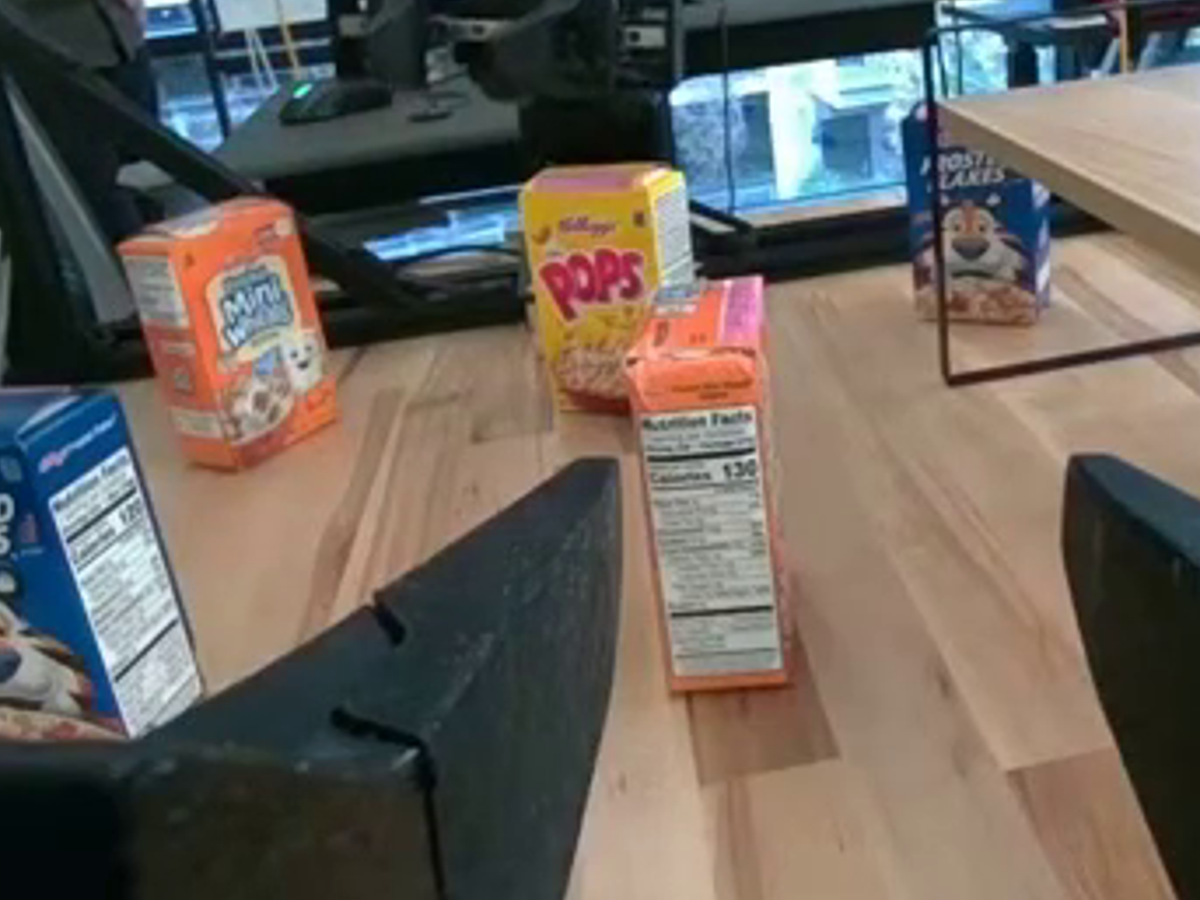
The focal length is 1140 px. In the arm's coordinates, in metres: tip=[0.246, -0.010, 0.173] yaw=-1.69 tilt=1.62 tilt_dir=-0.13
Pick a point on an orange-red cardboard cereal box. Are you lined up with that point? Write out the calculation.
Orange-red cardboard cereal box: pixel (701, 344)
Where the gripper would land if lowered straight down: below the picture
Error right in the picture ≈ -0.030 m
Error up in the picture ≈ 0.228 m
Picture right, in the arm's axes = (cos(yaw), sin(yaw)) = (cos(-1.69), sin(-1.69)) = (-0.119, -0.993)
Picture up, in the arm's axes = (-sin(yaw), cos(yaw)) = (0.993, -0.119)
Move = error right × picture right + error up × picture up = -0.030 × (-0.119, -0.993) + 0.228 × (0.993, -0.119) = (0.230, 0.003) m
Goal = tip + move = (0.246, -0.010) + (0.230, 0.003) = (0.476, -0.007) m
Length of the move = √(0.230² + 0.003²) = 0.230 m
Lined up (within 0.02 m)? 0.230 ≥ 0.02, so no
